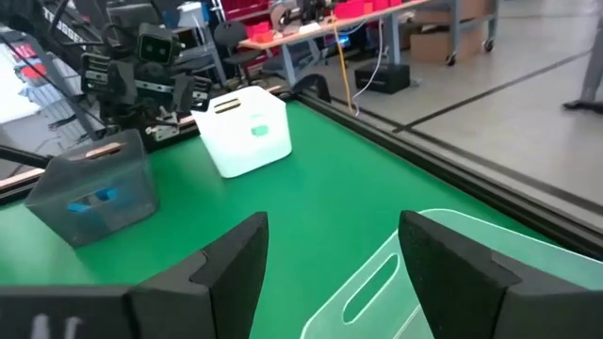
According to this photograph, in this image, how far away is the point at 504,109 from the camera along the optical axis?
213.5 centimetres

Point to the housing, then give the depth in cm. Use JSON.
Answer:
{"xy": [57, 315], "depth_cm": 3.6}

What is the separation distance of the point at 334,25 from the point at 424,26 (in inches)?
60.39

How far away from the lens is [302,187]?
1.339ft

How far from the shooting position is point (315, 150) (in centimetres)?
49.0

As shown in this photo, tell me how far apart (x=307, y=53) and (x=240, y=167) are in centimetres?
292.6

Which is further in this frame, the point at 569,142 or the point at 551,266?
the point at 569,142

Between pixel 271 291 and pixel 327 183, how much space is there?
0.170 meters

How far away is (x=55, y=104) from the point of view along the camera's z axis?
2.089 m

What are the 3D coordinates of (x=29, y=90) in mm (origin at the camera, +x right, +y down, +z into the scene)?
(-1876, -558, 2081)

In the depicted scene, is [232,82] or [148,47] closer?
[148,47]

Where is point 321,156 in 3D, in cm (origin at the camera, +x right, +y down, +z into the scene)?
(3.0, -2.3, 46.7)

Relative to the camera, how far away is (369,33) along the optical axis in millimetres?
3669

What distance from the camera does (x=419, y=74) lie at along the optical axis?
3.091 meters

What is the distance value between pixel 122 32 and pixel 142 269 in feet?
1.242

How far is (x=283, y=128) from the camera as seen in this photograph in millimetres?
466

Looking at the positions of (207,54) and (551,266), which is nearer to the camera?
(551,266)

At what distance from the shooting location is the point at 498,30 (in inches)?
149.64
